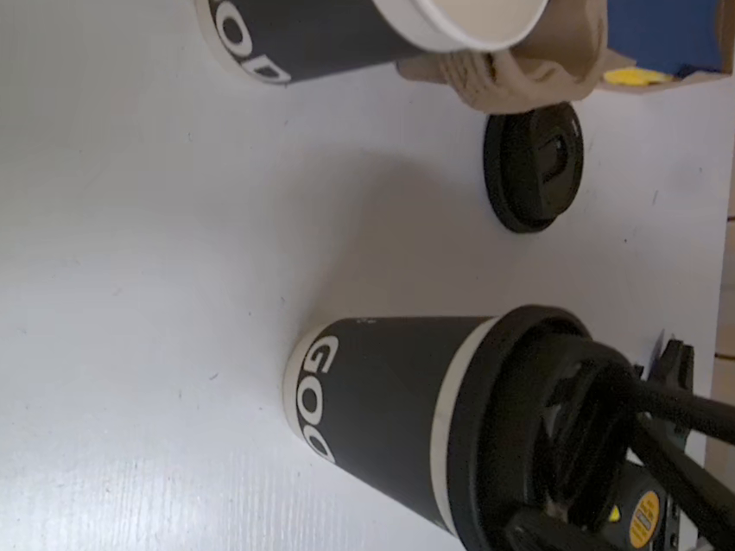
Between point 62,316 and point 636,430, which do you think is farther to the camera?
point 636,430

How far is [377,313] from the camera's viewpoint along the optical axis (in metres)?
0.32

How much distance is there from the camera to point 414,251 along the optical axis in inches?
13.50

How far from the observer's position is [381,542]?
1.095ft

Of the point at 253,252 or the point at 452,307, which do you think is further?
the point at 452,307

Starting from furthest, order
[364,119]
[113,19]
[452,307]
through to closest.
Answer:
[452,307]
[364,119]
[113,19]

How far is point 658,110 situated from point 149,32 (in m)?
0.47

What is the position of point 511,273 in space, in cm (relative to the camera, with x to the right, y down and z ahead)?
(8.8, 0.0, 41.6)

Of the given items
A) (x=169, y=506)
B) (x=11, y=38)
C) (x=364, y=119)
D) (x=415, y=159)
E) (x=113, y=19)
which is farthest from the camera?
(x=415, y=159)

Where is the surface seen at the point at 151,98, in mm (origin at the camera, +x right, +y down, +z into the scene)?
(-86, -66, 220)

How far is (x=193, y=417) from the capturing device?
0.785 feet

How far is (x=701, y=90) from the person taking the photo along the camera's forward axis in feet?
2.05

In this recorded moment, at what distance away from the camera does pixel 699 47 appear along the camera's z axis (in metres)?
0.48

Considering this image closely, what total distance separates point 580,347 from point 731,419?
0.05 metres

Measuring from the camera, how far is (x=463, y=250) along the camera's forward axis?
0.38 m

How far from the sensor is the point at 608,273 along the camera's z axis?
20.21 inches

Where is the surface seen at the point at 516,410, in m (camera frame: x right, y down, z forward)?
(0.043, 0.039, 0.194)

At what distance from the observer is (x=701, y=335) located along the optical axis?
66.2 cm

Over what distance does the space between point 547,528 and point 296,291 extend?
5.56 inches

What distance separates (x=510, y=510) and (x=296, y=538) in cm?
13.2

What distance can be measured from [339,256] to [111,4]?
152 millimetres

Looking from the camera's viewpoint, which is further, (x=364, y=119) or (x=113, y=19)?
(x=364, y=119)

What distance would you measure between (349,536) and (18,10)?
0.914ft
